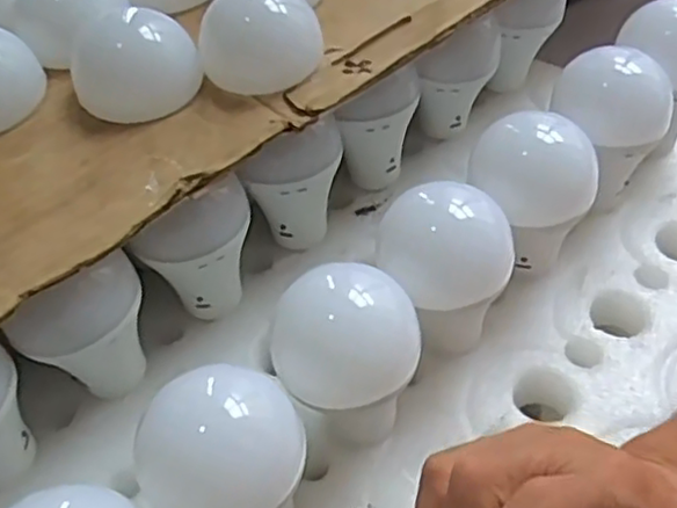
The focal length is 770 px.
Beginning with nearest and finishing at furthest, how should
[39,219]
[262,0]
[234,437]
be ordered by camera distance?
[234,437], [39,219], [262,0]

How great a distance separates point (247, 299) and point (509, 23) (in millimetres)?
255

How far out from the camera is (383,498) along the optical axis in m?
0.367

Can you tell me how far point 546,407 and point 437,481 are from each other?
0.163 m

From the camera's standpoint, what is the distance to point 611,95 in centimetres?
42.4

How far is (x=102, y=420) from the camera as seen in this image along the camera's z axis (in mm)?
416

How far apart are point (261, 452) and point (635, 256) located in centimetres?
26.5

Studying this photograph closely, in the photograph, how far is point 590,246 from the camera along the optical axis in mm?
457

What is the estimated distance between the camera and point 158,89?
39.9 centimetres

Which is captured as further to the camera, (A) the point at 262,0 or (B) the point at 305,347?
(A) the point at 262,0

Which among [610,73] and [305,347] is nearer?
[305,347]

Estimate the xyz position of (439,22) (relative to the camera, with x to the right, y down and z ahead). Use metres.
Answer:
(0.058, -0.132, 0.431)

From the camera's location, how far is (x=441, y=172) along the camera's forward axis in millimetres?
517

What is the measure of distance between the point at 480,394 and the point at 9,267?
235mm

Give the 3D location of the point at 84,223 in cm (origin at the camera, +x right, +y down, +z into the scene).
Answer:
(-11.7, -1.4, 35.7)

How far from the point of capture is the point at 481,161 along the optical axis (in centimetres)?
39.9

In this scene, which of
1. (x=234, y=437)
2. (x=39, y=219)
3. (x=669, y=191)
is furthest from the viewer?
(x=669, y=191)

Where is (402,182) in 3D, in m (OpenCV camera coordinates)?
(0.043, -0.048, 0.513)

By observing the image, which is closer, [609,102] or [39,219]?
[39,219]

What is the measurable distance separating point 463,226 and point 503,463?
12.7 cm

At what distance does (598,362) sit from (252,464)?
0.201m

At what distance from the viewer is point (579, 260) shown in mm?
451

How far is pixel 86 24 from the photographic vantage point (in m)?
0.414
